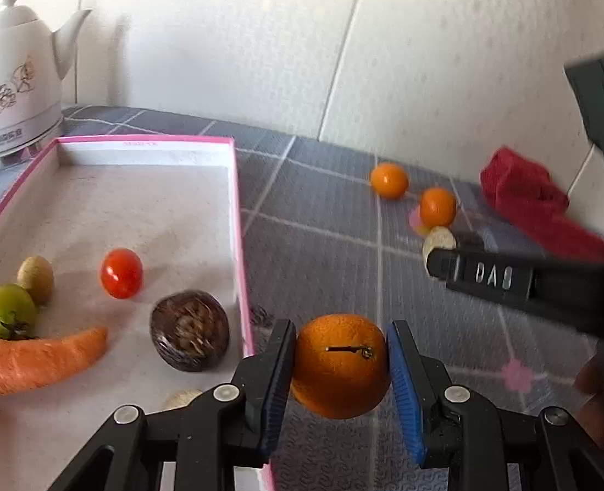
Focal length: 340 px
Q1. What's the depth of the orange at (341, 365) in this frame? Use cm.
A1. 10cm.

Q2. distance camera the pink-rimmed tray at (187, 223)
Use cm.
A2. 25cm from the camera.

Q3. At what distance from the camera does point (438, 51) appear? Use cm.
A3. 33cm or so.

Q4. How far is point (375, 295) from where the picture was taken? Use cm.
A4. Around 23cm.

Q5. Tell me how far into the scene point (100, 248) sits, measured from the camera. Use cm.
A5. Estimated at 21cm.

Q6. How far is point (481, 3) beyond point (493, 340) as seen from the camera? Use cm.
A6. Point (481, 3) sits 7cm further back.

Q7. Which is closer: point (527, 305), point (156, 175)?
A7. Pretty sure it's point (527, 305).

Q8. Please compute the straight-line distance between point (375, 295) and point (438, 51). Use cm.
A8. Straight line: 30cm.

